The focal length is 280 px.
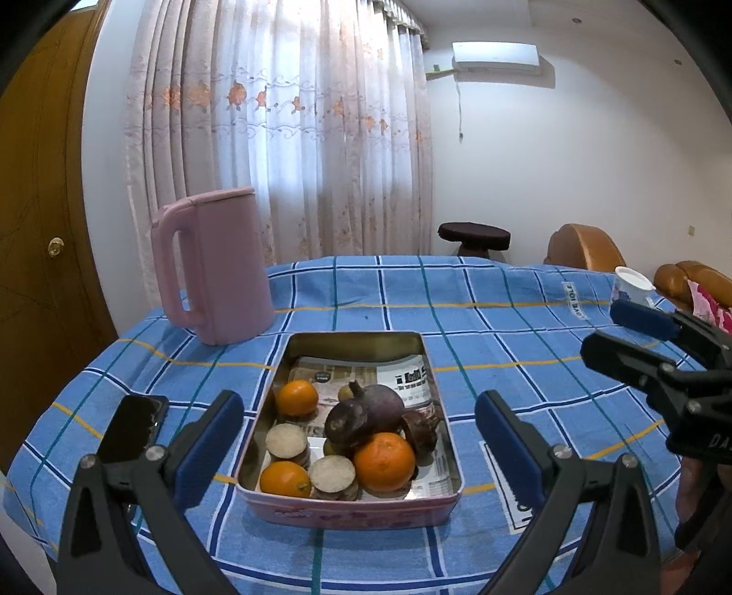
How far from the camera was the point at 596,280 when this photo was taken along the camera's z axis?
17.78 inches

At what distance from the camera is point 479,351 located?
343 millimetres

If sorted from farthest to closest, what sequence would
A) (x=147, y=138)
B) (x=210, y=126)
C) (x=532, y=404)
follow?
(x=210, y=126) → (x=147, y=138) → (x=532, y=404)

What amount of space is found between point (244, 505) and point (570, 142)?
9.625 ft

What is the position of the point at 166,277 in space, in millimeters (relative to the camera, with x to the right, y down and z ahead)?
(-228, -42, 275)

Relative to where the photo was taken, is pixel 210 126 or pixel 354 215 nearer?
pixel 210 126

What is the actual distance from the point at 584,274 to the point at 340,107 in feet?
4.438

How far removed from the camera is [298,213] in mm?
1239

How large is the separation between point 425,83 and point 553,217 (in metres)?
1.678

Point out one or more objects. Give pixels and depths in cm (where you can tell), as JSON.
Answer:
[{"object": "blue checked tablecloth", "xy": [503, 321], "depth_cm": 40.9}, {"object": "metal tin", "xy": [350, 497]}, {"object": "largest fruit", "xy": [366, 412], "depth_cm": 19.7}]

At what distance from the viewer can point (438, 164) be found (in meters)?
2.315

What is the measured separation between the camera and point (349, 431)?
18.5cm

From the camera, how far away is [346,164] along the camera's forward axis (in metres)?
1.400

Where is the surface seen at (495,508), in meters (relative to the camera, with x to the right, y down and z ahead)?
(0.105, 0.149, 0.156)

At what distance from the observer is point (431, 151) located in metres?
2.195

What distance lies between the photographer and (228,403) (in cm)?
9.3

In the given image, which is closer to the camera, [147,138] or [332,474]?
[332,474]

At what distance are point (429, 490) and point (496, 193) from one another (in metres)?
2.655
